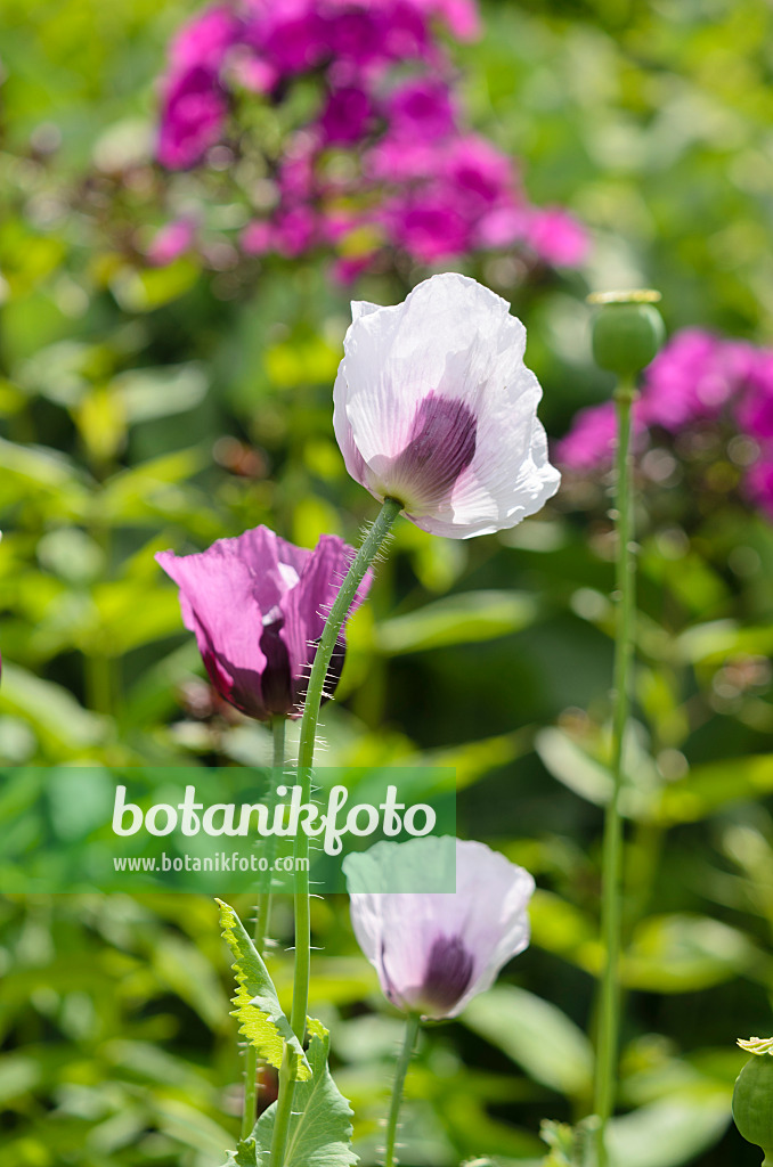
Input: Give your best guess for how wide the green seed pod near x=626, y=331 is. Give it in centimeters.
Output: 3.1 centimeters
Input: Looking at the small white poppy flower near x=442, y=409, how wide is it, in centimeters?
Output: 8.5 centimeters
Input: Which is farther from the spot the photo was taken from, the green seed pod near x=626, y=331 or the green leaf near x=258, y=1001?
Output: the green seed pod
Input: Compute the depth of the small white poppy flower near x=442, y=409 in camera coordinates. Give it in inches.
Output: 24.6 inches
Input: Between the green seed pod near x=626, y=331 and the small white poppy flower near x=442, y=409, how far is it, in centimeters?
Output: 18.1 centimeters
